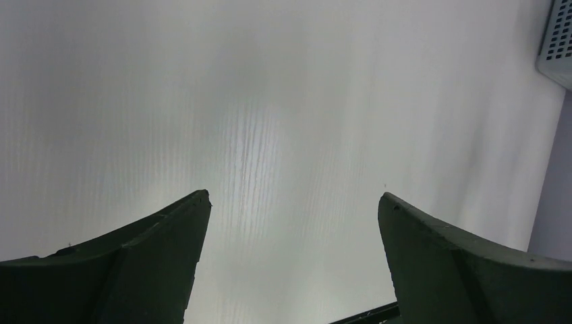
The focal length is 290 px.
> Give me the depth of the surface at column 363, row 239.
14.7 inches.
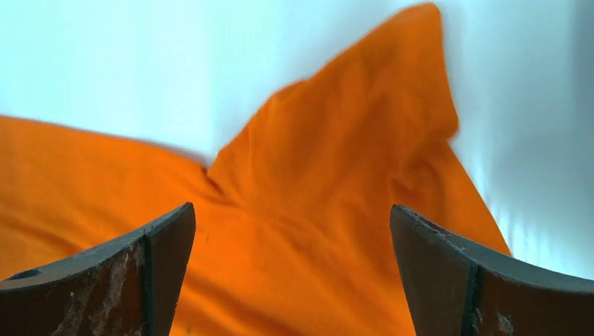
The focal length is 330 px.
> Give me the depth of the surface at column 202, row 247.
9.7 inches.
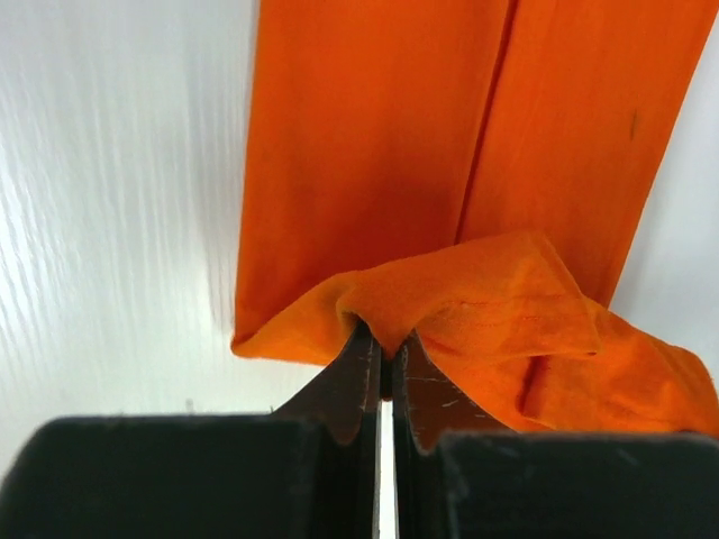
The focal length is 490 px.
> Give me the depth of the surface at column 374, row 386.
3.7 inches.
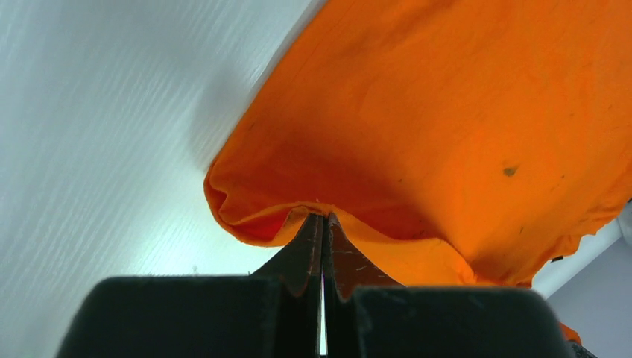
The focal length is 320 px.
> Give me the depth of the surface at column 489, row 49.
9.2 inches.
